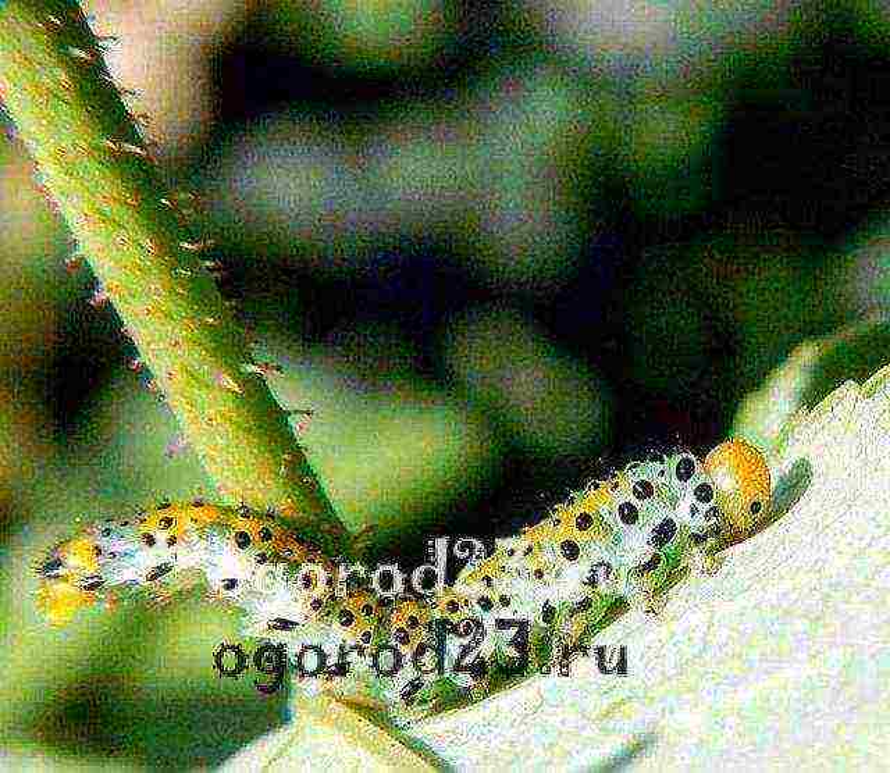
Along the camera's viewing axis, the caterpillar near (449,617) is 4 centimeters out.
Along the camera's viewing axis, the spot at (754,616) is 3 centimeters out.
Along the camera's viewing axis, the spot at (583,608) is 4 centimeters out.
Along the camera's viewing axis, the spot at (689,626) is 4 centimeters out.
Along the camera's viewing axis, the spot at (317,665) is 4 centimeters out.
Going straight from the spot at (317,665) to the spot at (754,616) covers 1 centimeter.
